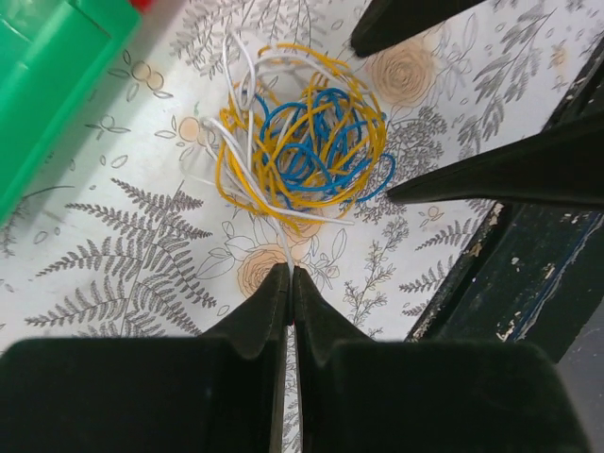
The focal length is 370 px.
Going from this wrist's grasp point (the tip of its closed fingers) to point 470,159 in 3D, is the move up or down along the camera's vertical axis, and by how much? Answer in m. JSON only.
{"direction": "up", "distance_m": 0.036}

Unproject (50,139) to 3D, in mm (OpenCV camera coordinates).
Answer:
(-108, -40, 162)

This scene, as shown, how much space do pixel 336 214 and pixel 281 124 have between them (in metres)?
0.066

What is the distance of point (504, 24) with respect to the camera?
225 millimetres

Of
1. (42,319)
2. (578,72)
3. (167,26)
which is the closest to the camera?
(167,26)

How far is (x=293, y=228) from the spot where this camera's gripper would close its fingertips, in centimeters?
8.1

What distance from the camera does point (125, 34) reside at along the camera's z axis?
158 millimetres

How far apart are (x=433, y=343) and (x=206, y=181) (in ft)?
0.626

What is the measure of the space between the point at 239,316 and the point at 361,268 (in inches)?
6.49

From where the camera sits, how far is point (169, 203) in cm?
20.9

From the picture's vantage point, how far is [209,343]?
0.034 metres

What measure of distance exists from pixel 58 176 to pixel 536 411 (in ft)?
0.730

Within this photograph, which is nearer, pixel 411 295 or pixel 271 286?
pixel 271 286

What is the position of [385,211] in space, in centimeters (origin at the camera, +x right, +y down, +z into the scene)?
(5.9, -1.2, 23.9)

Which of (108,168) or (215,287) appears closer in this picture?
(108,168)

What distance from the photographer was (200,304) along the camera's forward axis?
0.228 metres

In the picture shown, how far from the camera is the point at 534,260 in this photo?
280 millimetres

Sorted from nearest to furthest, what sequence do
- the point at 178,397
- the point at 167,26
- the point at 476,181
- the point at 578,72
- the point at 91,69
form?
the point at 178,397, the point at 476,181, the point at 91,69, the point at 167,26, the point at 578,72

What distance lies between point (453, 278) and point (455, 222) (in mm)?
45

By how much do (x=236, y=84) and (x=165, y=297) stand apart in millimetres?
130

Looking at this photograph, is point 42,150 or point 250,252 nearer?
point 42,150

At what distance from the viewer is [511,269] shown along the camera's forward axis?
278mm

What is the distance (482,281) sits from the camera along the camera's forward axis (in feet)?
0.909

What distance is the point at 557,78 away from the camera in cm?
24.2

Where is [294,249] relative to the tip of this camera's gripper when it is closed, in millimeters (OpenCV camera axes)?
(2, -6, 83)

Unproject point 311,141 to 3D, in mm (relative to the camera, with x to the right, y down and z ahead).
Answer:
(9, -48, 202)

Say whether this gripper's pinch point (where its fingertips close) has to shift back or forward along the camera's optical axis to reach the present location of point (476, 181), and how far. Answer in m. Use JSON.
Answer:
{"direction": "back", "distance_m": 0.053}
